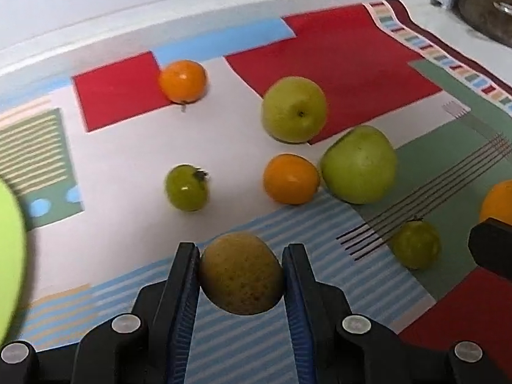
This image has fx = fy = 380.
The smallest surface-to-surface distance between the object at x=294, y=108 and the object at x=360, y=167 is 4.0 centimeters.
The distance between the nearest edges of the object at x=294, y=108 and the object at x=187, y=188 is 6.5 centimeters.
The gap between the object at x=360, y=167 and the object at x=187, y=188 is 7.2 centimeters.
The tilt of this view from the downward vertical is 42 degrees.
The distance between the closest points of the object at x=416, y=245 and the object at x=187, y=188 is 11.5 centimeters.
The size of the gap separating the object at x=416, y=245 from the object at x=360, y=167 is 2.8 centimeters.
